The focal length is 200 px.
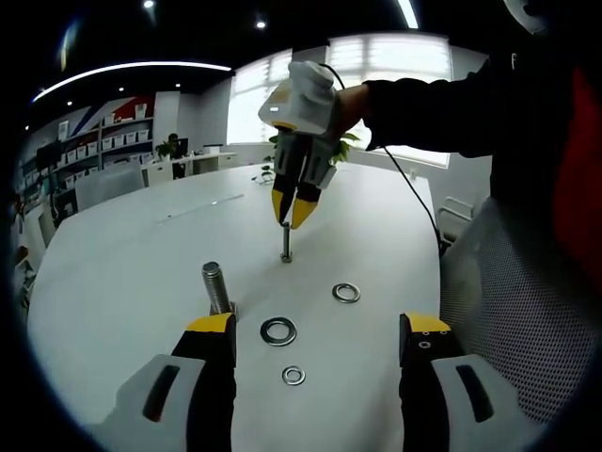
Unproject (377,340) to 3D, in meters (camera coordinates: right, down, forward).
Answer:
(0.068, 0.114, 0.174)

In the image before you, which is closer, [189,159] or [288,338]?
[288,338]

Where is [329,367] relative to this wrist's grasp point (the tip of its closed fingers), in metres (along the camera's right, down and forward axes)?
(0.013, 0.064, 0.031)

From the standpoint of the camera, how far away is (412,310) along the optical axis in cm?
21.3

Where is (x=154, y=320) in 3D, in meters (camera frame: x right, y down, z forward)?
(-0.178, 0.103, 0.156)

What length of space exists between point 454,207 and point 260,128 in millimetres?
3445

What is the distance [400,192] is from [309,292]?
2.549ft

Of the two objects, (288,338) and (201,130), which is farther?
(201,130)

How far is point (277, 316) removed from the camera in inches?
7.84

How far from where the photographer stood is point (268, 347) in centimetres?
16.2

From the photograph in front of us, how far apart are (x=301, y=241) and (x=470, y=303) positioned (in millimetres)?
297

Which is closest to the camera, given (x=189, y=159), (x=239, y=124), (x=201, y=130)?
(x=189, y=159)

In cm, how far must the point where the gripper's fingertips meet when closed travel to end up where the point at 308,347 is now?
7.4

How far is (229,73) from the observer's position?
10.904ft

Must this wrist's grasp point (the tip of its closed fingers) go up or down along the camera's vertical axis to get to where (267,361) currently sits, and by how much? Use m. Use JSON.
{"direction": "down", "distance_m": 0.059}

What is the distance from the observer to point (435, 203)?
1.960 meters

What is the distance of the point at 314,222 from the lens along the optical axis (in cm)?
44.4

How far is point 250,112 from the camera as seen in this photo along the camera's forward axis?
3.369 metres

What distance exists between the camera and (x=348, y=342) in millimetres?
173

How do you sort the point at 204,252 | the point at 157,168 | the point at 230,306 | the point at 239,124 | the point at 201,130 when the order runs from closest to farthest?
the point at 230,306, the point at 204,252, the point at 157,168, the point at 239,124, the point at 201,130

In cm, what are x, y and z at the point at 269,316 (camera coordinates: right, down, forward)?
(-4.5, 9.4, 19.8)

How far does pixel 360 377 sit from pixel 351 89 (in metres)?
0.323

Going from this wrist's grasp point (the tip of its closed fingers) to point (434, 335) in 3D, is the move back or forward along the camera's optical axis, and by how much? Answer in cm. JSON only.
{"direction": "back", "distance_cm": 3.9}

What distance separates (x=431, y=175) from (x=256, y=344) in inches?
93.15

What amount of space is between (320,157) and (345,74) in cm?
288.1

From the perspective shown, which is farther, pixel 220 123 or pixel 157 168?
pixel 220 123

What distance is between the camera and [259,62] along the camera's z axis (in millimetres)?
2901
